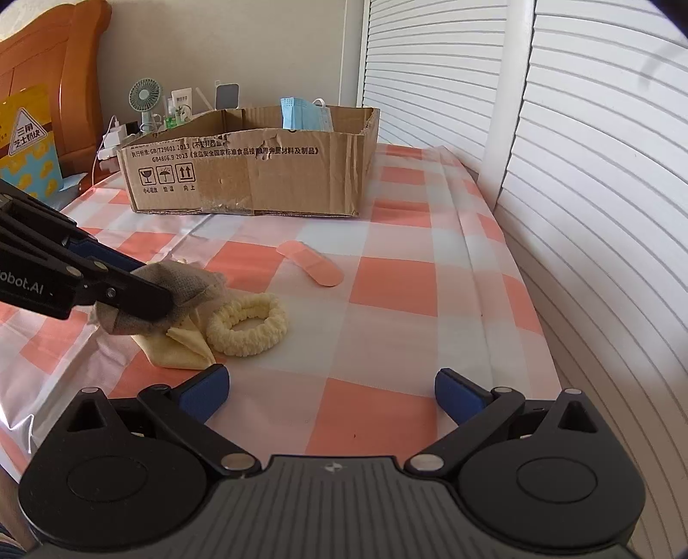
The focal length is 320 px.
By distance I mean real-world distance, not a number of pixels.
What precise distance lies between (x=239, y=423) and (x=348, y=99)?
111.5cm

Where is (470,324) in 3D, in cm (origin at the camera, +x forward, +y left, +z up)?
(18.7, -8.4, -1.8)

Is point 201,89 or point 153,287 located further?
point 201,89

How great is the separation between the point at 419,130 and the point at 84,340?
0.706 meters

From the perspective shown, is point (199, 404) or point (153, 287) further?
point (153, 287)

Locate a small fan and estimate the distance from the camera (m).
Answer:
(145, 103), 0.668 m

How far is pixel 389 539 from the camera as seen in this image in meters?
0.037

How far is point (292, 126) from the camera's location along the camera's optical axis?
30.1 centimetres

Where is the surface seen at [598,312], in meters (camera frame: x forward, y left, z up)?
(0.244, -0.267, -0.017)

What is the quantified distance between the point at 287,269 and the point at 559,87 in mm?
347

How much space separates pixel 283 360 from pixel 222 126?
1.486ft

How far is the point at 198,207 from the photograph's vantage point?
0.288m

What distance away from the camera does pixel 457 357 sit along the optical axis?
16.8 centimetres

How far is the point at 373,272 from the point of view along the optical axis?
22.6cm

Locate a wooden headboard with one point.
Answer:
(52,77)

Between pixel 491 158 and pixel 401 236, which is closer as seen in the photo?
pixel 401 236

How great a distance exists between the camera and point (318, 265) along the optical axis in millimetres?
231

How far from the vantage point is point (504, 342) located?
0.574 ft

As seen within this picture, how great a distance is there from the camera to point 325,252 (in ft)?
0.805
